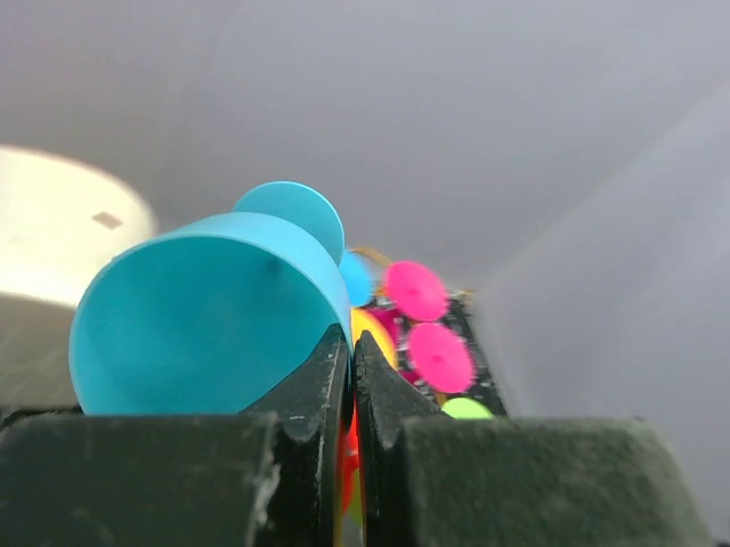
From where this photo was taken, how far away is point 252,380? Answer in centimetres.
17.5 centimetres

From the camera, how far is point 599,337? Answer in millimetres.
858 millimetres

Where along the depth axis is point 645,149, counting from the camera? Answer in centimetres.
84.7 centimetres

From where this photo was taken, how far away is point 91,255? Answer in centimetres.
40.6 centimetres

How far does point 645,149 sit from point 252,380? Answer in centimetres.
94.1 centimetres

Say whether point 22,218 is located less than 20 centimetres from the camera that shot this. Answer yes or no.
No

